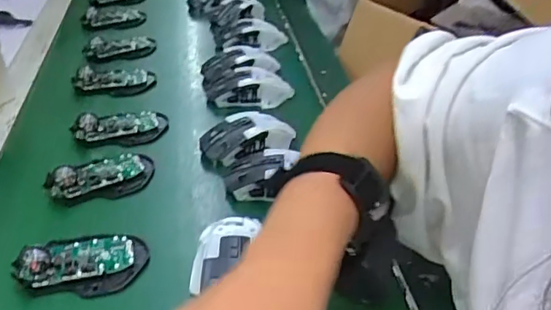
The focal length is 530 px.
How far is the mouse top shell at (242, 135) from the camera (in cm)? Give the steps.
Edges: (200, 151), (290, 125)
Real size ≈ 10.7 cm
Apparent size = √((290 - 200)² + (151 - 125)²) = 94 px
Distance from the camera = focal length · real size / apparent size = 530 · 10.7 / 94 = 60.3 cm
